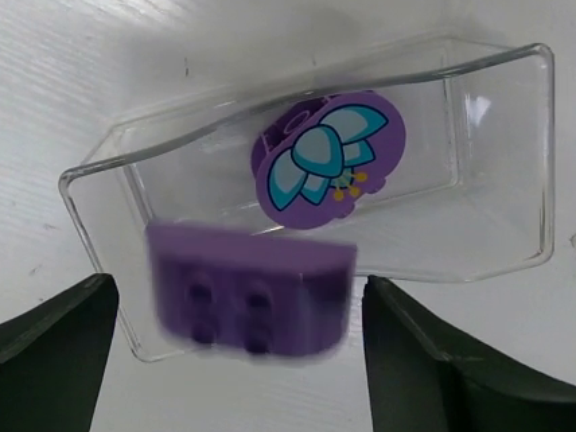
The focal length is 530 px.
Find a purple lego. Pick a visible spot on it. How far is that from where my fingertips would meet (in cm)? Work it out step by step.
Where the fingertips would meet: at (227, 288), depth ≈ 14.9 cm
Purple lego: at (263, 295), depth ≈ 13.9 cm
Forward = object depth - fingertip depth = 13.9 - 14.9 = -1.0 cm
Right of the fingertips ≈ 1.0 cm
Down from the fingertips ≈ 0.1 cm
Straight-line distance = √(forward² + right² + down²) = √((-1.0)² + 1.0² + 0.1²) = 1.4 cm
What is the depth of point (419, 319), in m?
0.105
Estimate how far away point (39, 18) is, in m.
0.205
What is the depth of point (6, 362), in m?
0.090
